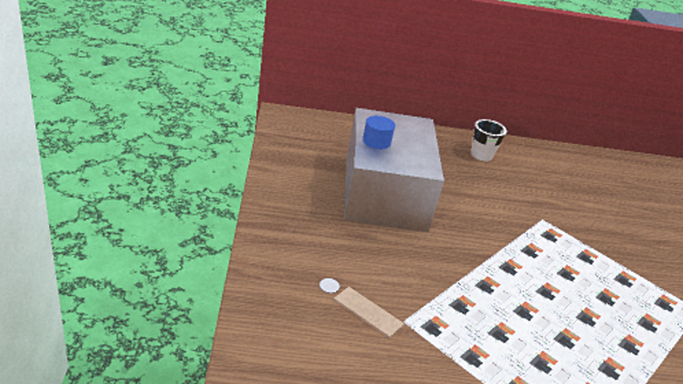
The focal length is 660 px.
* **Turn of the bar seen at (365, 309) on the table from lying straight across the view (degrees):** 39 deg
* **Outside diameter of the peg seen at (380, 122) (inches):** 1.4 inches
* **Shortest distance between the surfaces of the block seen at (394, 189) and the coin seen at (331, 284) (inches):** 4.4 inches
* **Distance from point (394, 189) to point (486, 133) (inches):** 9.3 inches
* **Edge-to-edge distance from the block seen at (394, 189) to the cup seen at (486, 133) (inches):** 3.6 inches
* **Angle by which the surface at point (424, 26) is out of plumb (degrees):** 0 deg
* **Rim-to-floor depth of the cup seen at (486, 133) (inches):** 1.7 inches
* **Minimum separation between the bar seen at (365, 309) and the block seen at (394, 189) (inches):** 4.7 inches
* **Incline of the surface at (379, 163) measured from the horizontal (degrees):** 1 deg
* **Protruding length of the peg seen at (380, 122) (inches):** 1.0 inches
